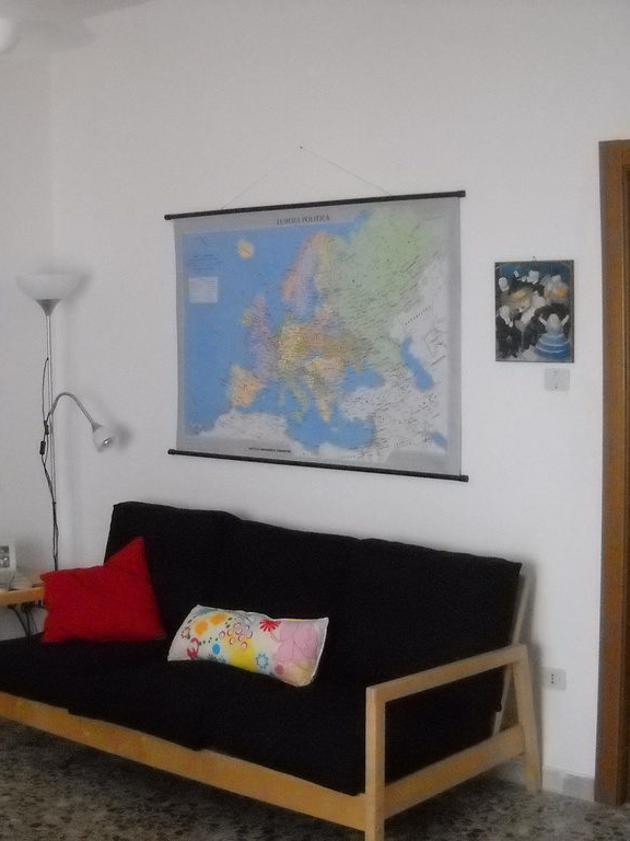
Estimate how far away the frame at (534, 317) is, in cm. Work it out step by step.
Opposite edges: (534, 260), (534, 362)
Physical size ≈ 33.0 cm
Size in pixels = 362 − 260 = 102 px
Focal length ≈ 1330 px
Distance = focal length × physical size / size in pixels = 1330 × 33.0 / 102 = 430.3 cm
